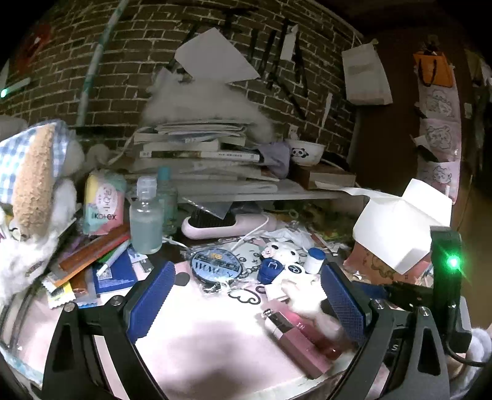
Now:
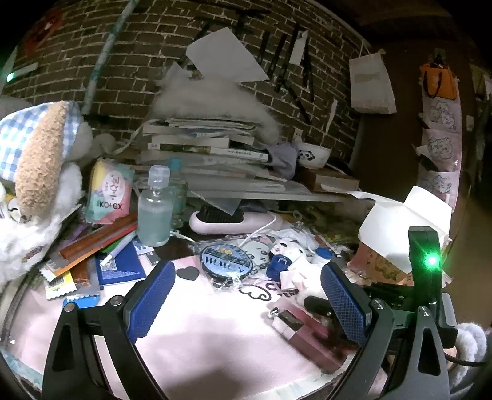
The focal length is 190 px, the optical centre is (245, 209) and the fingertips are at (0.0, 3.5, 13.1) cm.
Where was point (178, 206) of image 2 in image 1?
[171, 212]
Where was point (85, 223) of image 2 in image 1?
[82, 235]
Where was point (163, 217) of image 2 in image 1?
[153, 226]
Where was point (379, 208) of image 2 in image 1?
[373, 205]
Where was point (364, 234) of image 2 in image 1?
[358, 233]
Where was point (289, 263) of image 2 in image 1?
[280, 266]
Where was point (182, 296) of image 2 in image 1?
[174, 301]
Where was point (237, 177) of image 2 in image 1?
[228, 180]
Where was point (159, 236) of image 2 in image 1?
[152, 244]
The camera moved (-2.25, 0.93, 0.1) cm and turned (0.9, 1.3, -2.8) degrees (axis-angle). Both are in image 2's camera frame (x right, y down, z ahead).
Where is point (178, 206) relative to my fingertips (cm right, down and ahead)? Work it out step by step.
Same point in image 1: (171, 212)
Lens distortion: too large to triangulate
Depth by eye ≈ 30.1 cm
Right of the camera ≈ -11.1 cm
Down from the camera ≈ -0.7 cm
From the fingertips = (right, down, depth) - fingertips = (-11.1, -0.7, 30.1) - (0.0, 3.5, 13.1) = (-11.1, -4.2, 17.0) cm
Would the fingertips close on that exact spot? no
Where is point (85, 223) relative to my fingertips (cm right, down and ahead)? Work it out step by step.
Same point in image 1: (82, 235)
Lens distortion: too large to triangulate
Depth by eye ≈ 19.5 cm
Right of the camera ≈ -22.6 cm
Down from the camera ≈ 2.0 cm
From the fingertips = (right, down, depth) - fingertips = (-22.6, 2.0, 19.5) - (0.0, 3.5, 13.1) = (-22.6, -1.5, 6.4) cm
Would the fingertips close on that exact spot? no
